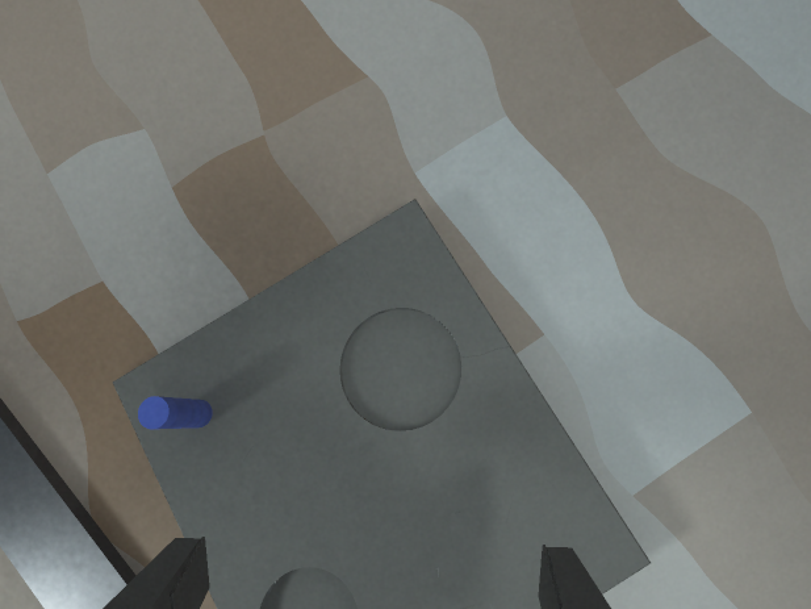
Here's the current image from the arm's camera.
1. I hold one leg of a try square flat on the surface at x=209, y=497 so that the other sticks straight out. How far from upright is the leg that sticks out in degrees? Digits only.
0
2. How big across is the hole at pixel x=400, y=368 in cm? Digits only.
3.7
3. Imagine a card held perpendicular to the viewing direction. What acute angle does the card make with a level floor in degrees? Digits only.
13
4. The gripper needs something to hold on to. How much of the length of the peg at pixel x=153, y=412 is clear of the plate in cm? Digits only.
2.6
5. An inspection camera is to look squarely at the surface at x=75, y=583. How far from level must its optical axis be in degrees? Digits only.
90
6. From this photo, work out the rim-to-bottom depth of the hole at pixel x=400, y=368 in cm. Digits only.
0.3
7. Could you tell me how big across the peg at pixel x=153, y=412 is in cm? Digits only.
0.8
